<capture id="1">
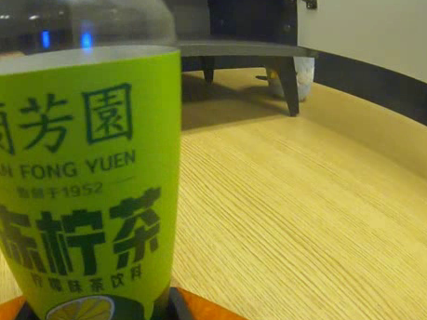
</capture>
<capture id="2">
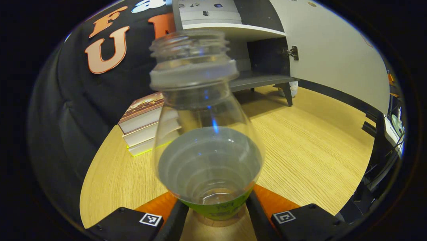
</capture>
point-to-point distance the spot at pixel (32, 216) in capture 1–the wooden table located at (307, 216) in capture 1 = 8.9 inches
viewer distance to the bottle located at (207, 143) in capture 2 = 2.6 inches
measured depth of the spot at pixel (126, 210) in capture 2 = 2.3 inches
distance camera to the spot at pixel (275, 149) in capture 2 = 9.4 inches
